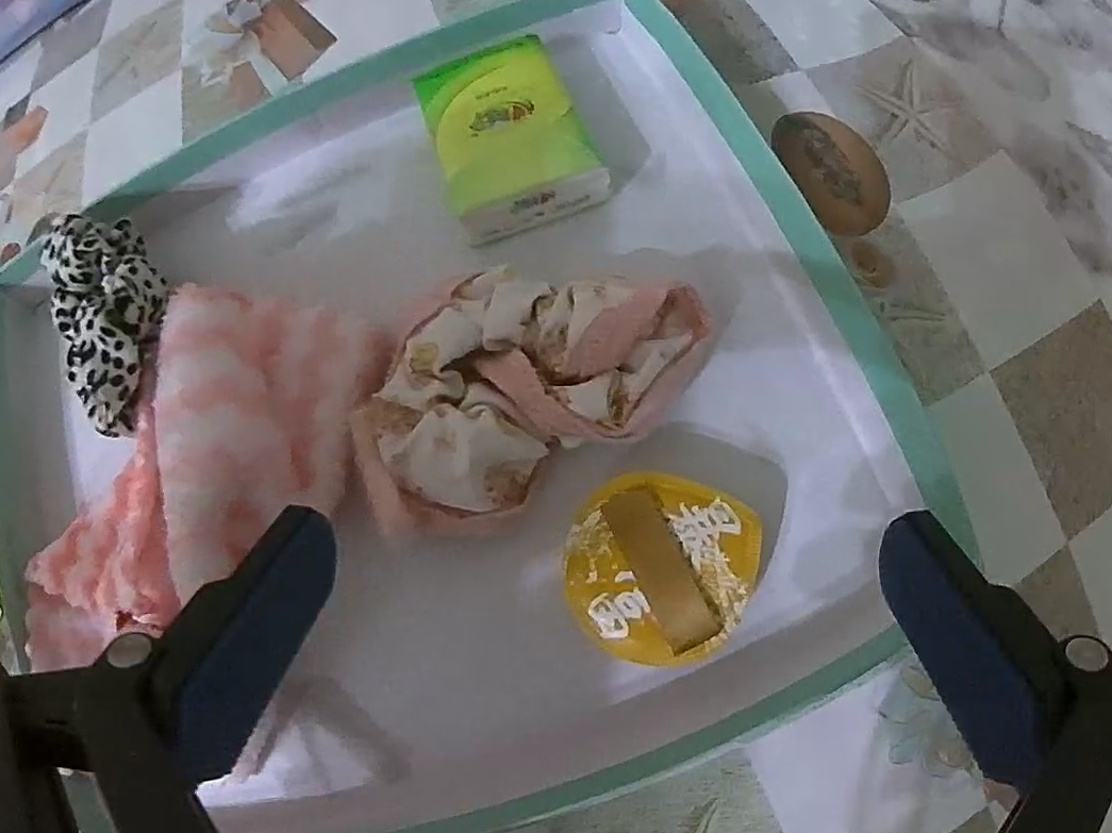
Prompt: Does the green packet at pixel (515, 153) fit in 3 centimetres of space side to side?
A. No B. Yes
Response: A

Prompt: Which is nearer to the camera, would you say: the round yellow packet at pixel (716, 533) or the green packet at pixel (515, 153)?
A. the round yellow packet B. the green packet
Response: A

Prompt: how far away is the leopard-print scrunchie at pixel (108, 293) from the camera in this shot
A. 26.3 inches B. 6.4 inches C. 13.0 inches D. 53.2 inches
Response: B

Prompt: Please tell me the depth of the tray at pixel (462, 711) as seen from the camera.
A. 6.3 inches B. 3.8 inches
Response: A

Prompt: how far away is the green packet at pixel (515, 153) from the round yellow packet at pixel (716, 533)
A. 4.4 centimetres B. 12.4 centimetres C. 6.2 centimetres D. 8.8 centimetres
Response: B

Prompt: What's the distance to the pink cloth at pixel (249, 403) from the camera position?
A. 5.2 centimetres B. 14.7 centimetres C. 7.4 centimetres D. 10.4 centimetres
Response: B

